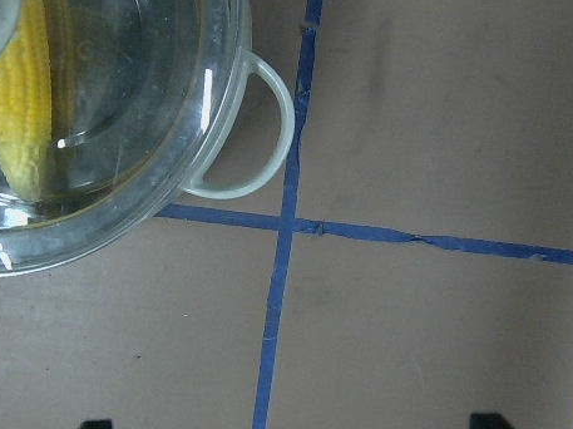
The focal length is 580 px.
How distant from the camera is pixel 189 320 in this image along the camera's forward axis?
16.18 inches

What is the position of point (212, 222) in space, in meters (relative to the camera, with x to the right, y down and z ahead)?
(-0.051, 0.006, 0.400)

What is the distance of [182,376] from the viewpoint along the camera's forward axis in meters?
0.418

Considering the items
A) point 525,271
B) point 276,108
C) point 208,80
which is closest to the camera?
point 208,80

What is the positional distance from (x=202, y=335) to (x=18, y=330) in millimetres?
133

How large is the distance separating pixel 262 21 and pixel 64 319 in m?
0.248

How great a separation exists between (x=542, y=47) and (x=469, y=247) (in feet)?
0.463

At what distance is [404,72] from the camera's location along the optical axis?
0.390 metres

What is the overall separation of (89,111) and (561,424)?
402 millimetres

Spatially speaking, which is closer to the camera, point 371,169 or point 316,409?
point 371,169

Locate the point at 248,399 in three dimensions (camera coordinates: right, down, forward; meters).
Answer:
(-0.028, 0.136, 0.424)

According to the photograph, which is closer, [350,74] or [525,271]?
[350,74]

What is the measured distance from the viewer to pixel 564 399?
17.24 inches

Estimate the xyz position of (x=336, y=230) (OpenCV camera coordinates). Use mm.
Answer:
(35, 11, 406)

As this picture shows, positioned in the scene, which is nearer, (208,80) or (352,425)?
(208,80)

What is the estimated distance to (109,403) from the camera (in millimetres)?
418

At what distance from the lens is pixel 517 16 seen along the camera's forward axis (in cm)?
38.8

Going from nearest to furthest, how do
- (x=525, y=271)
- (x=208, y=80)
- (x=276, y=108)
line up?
(x=208, y=80) < (x=276, y=108) < (x=525, y=271)

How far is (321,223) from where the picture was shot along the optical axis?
0.404 metres

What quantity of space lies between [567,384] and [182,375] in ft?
0.922

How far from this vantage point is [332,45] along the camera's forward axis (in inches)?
15.12

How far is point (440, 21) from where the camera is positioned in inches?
15.18

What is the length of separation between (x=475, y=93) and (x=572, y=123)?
69mm
